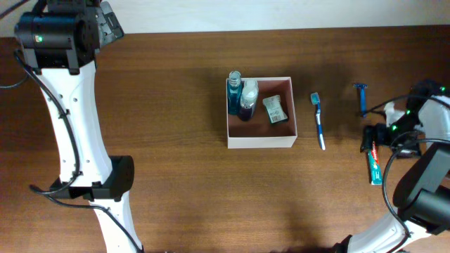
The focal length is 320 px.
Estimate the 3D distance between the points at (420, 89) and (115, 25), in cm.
61.8
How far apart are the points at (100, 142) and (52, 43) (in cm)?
15.9
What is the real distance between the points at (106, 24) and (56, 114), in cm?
21.6
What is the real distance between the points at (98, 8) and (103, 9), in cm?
2.9
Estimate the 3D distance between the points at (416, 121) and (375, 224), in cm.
24.9
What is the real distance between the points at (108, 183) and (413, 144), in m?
0.714
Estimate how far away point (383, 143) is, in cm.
78.8
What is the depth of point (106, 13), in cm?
58.9
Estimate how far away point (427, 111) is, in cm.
62.5
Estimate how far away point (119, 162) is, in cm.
54.1
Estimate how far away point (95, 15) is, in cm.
46.3
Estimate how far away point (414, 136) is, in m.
0.742
